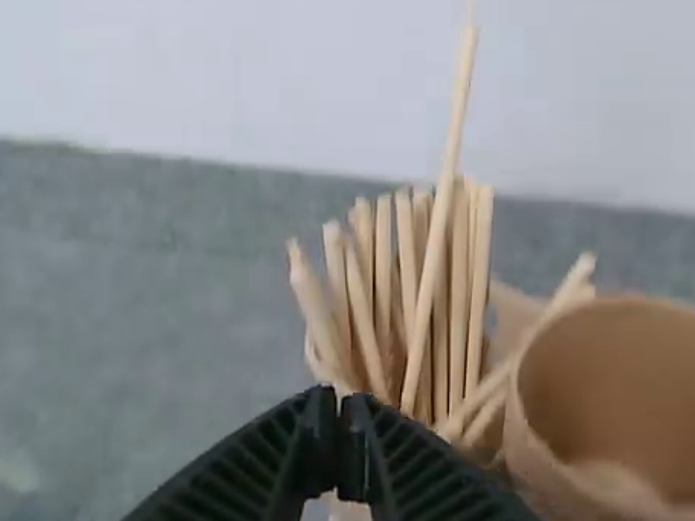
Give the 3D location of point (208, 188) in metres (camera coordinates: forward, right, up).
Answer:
(0.533, -0.105, 0.054)

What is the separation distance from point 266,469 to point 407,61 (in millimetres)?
407

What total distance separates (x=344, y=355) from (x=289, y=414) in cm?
12.0

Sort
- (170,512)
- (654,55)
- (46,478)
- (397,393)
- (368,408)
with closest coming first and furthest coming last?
(170,512)
(368,408)
(397,393)
(46,478)
(654,55)

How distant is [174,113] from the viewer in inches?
21.29

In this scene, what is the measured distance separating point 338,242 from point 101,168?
0.372 m

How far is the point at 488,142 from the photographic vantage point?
1.660ft

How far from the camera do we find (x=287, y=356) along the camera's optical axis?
426 mm

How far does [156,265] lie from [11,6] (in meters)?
0.209

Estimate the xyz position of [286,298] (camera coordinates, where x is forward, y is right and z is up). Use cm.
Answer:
(45.7, -4.0, -2.5)

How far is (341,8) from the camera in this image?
0.454m

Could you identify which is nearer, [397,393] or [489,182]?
[397,393]

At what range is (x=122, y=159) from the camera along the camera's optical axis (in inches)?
21.90

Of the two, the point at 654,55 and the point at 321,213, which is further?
the point at 321,213

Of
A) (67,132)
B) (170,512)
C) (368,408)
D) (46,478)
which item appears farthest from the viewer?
(67,132)

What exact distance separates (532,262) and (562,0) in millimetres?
171

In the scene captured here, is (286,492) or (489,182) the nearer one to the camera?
(286,492)

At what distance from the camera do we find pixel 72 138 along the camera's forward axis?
1.888 ft

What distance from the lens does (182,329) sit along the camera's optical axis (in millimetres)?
441

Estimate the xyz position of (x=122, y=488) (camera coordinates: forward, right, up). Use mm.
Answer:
(371, -118, -120)

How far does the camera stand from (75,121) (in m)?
0.566

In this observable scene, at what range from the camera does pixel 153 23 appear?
48.9 centimetres

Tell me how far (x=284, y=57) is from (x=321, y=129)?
62 mm
